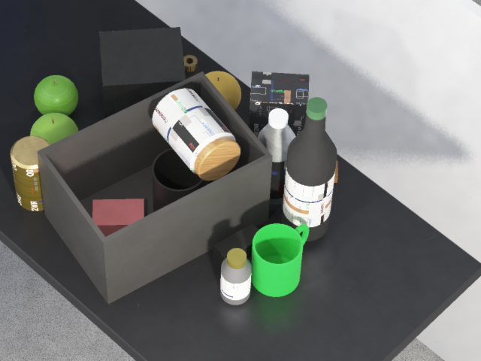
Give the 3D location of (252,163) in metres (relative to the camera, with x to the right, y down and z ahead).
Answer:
(0.019, -0.026, 2.452)

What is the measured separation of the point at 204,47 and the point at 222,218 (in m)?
1.009

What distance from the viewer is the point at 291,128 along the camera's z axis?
2.591 metres

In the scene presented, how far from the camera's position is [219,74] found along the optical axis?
268.4 centimetres

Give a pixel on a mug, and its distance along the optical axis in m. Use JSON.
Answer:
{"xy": [277, 259], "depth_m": 2.549}

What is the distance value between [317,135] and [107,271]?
0.377m

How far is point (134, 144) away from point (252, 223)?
23.0 centimetres

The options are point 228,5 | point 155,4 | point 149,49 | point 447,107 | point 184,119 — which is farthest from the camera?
point 155,4

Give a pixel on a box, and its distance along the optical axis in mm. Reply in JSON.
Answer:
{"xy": [139, 65], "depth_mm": 2668}

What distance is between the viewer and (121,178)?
2630 mm

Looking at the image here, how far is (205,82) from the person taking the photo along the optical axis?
2.545 meters

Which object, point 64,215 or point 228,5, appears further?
point 228,5

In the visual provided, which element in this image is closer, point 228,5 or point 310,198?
point 310,198

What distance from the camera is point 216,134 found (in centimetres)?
244.2

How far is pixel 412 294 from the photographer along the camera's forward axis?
99.27 inches

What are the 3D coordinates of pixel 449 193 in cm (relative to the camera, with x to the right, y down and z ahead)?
(40.3, 2.5, 310.3)

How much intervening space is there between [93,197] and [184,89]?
0.824 ft

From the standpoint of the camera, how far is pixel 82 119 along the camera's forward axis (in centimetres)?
271.1

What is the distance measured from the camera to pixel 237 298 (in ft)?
8.154
